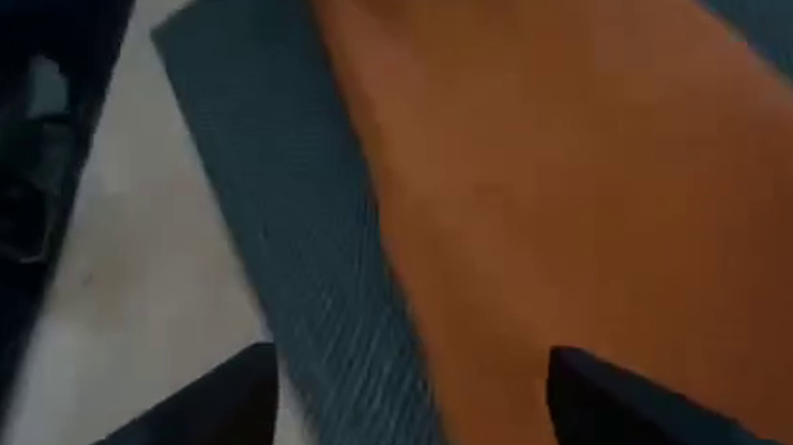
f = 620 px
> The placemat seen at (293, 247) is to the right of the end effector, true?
nope
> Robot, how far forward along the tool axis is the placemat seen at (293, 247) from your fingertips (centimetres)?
About 15 centimetres along the axis.
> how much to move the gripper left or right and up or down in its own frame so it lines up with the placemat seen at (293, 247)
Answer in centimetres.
You'd move 4 centimetres to the left and 3 centimetres down.
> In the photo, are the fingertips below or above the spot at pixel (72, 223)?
In the photo, the fingertips are below the spot at pixel (72, 223).
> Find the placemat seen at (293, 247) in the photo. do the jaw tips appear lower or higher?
In the photo, the jaw tips appear lower than the placemat seen at (293, 247).
